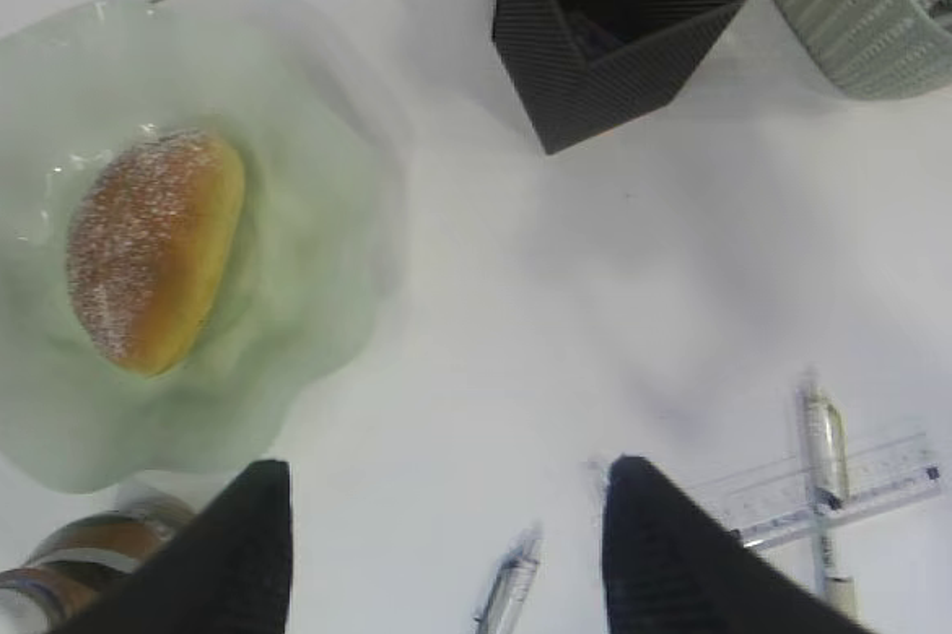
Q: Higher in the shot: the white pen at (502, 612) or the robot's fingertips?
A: the robot's fingertips
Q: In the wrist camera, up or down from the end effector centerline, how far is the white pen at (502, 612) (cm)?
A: down: 19.0 cm
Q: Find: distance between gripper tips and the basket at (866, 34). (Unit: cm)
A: 34.6 cm
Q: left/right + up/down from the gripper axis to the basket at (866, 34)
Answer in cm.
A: right: 19.1 cm, then up: 5.6 cm
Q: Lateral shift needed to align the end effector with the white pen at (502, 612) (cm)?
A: right: 2.8 cm
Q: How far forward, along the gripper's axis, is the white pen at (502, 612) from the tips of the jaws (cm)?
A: 19.2 cm
